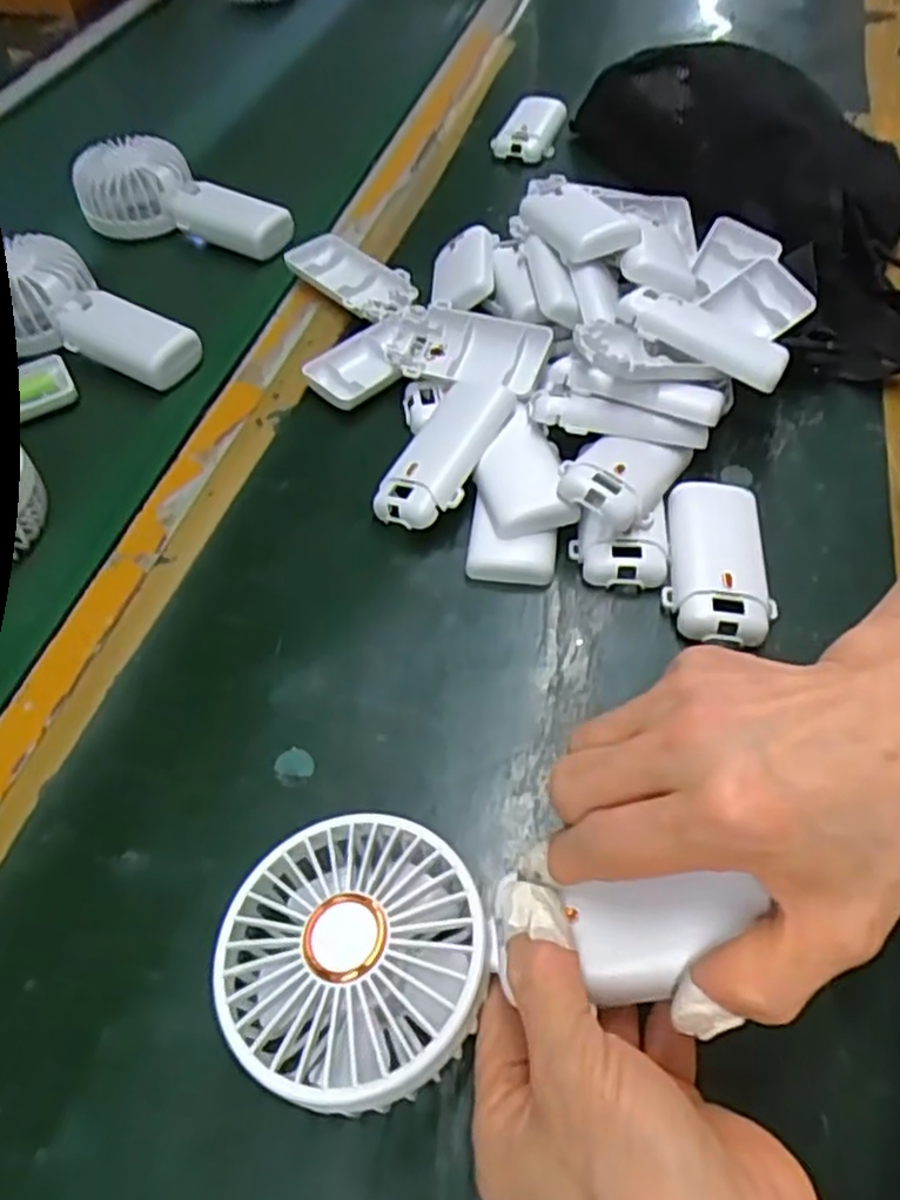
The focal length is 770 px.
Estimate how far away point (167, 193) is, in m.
0.58
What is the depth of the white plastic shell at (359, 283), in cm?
52.0
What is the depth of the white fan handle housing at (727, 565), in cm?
37.5
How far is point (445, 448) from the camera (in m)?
0.39
